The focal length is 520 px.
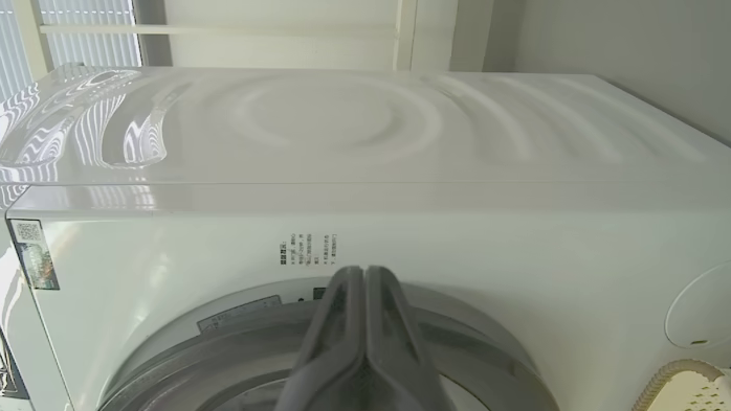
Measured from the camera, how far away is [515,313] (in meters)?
0.477

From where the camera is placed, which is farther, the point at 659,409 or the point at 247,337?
the point at 659,409

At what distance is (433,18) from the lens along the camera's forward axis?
1384 millimetres

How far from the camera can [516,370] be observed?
446 mm

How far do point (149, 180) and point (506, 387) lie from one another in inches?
14.23

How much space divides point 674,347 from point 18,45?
159.3 centimetres

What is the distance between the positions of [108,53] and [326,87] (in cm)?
90.9

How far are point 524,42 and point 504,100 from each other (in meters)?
0.518

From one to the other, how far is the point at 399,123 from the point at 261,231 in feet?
0.848

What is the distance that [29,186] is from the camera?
411mm

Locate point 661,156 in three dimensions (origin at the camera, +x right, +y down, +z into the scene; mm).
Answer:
(308, -51, 550)

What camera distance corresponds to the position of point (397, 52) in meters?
1.335

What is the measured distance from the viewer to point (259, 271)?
0.426 meters

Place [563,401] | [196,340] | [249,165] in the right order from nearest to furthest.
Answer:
1. [196,340]
2. [249,165]
3. [563,401]

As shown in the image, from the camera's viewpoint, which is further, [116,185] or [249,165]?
[249,165]

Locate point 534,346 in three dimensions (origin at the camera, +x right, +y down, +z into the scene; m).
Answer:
(0.164, 0.139, 0.502)

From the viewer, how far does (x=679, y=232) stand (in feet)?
1.498

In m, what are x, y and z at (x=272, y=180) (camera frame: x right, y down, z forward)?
(-0.084, -0.022, 0.452)

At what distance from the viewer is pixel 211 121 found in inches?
22.58

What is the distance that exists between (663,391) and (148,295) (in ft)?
1.665

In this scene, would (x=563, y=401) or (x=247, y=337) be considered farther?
(x=563, y=401)

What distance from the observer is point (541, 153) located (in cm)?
54.6

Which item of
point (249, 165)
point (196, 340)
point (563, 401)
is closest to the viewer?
point (196, 340)
